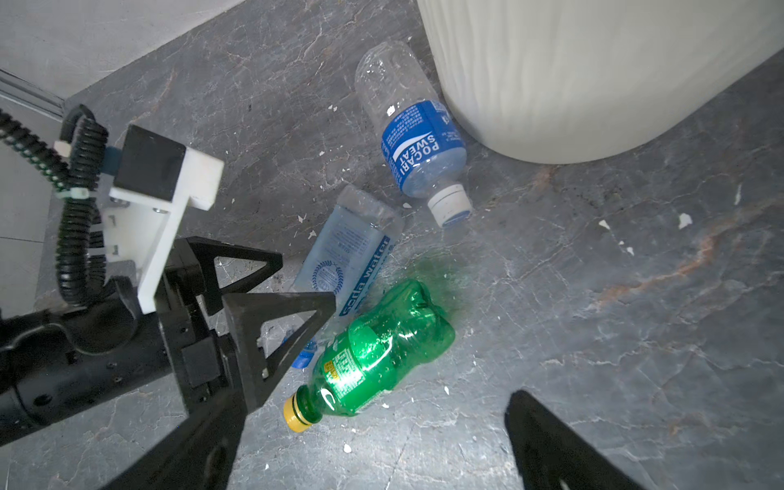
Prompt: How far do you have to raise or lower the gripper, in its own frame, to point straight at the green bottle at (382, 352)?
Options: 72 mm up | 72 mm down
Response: 72 mm down

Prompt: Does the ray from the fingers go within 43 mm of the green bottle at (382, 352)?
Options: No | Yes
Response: No

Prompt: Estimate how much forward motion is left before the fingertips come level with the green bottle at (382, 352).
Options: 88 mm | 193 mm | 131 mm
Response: 88 mm

